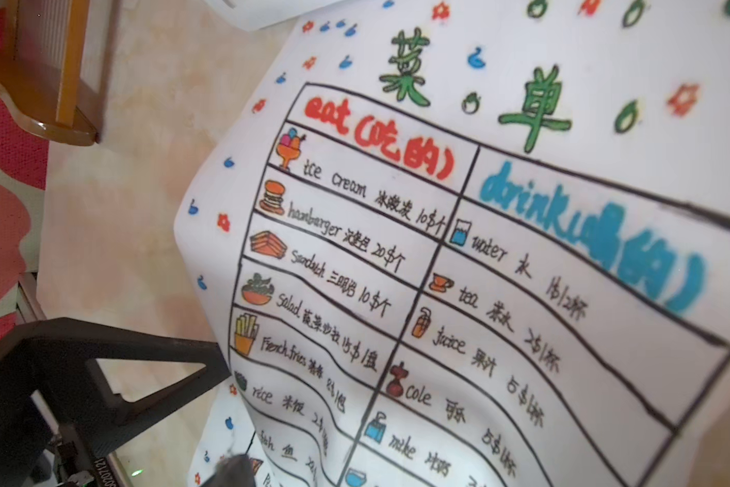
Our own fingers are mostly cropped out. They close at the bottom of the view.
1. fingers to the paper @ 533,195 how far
3.1 inches
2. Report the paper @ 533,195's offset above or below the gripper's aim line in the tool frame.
up 2.5 inches
